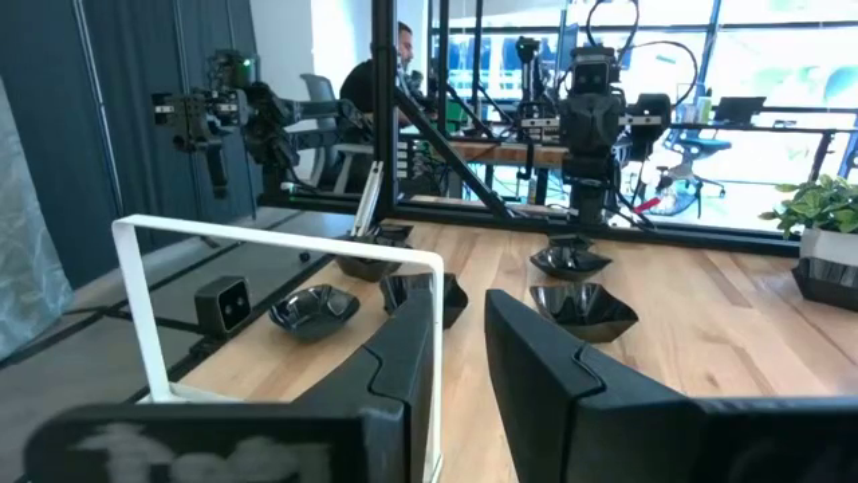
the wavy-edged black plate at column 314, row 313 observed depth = 17.0 in
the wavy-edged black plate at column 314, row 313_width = 3.2 in
